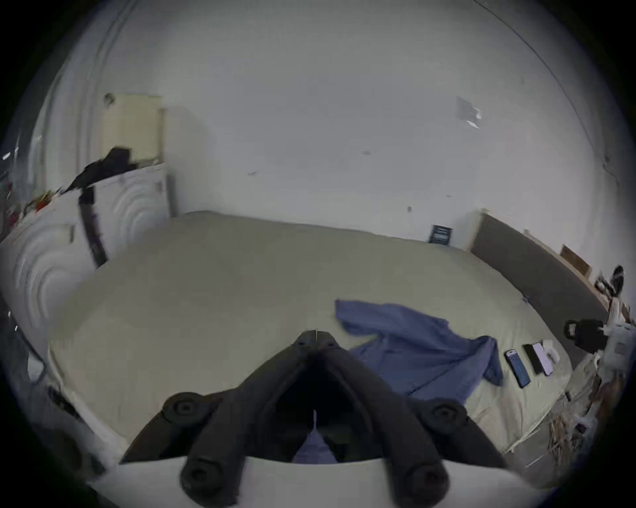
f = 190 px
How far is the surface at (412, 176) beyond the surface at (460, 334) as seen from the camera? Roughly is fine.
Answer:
55 centimeters.
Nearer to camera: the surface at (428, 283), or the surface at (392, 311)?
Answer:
The surface at (392, 311).
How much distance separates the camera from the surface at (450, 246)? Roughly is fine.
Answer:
113 centimeters.
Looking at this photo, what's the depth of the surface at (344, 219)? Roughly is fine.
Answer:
113 centimeters.
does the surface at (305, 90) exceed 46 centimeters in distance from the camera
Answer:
Yep.
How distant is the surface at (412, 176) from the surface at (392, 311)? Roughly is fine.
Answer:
89 centimeters.
